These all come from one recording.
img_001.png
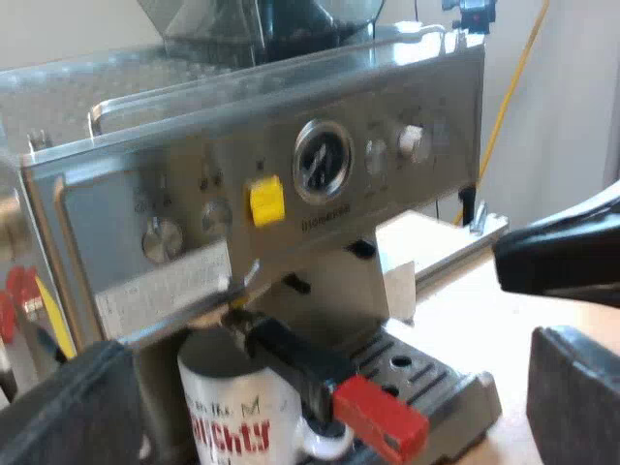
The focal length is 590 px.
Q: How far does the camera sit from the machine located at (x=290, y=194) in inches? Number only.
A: 12.8
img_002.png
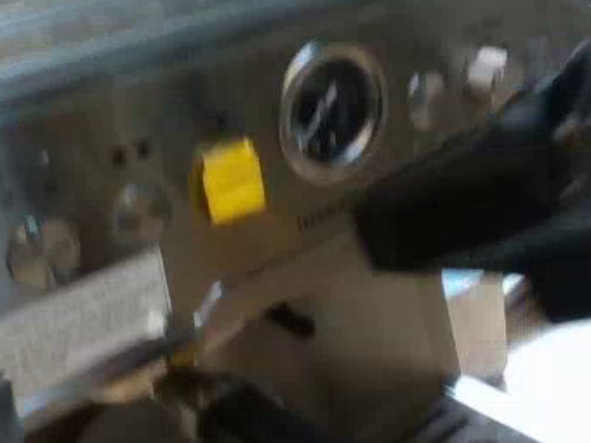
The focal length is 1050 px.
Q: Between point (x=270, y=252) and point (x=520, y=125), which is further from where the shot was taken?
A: point (x=270, y=252)
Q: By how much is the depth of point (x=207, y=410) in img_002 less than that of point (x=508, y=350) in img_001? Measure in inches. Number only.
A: 11.1
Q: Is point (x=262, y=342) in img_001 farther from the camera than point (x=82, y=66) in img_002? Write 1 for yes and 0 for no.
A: 1
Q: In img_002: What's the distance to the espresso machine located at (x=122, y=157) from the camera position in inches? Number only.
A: 11.3
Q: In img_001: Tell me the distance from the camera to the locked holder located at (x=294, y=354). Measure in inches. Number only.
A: 12.5
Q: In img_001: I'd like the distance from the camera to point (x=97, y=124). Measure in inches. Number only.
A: 9.8
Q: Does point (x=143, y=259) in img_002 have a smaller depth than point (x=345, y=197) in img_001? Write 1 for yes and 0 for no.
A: 1
